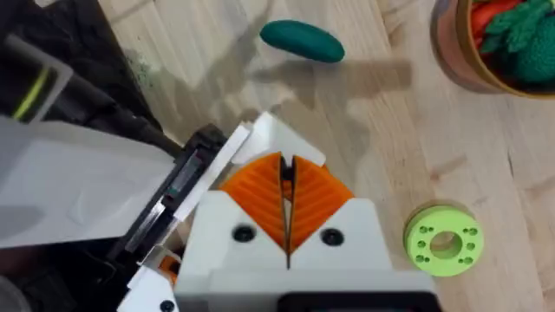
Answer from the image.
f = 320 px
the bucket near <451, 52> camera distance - 30 cm
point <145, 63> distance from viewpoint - 37 cm
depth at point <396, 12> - 34 cm
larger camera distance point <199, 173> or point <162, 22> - Point <162, 22>
